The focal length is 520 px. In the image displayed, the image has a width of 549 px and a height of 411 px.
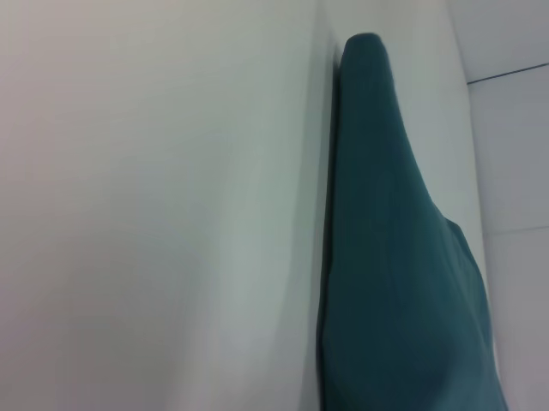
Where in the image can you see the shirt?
(395, 283)

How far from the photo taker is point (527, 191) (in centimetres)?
98.9

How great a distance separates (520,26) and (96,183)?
1114 mm

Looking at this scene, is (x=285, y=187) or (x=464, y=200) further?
(x=464, y=200)

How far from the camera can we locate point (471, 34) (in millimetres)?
1059

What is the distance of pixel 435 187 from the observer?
554 millimetres

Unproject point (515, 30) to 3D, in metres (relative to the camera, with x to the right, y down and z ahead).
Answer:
(0.488, -0.354, 1.042)

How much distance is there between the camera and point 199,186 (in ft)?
0.500

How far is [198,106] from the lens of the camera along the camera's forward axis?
15.8 cm

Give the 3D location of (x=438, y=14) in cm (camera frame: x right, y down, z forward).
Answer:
(27.2, -31.2, 84.7)

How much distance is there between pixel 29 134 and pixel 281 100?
130 millimetres

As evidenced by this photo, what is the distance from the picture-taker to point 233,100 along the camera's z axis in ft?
0.588

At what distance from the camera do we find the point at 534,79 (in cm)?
110.3

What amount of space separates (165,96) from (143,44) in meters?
0.014

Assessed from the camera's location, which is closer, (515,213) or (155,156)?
(155,156)

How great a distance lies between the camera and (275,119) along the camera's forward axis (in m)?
0.209

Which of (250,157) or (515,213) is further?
(515,213)
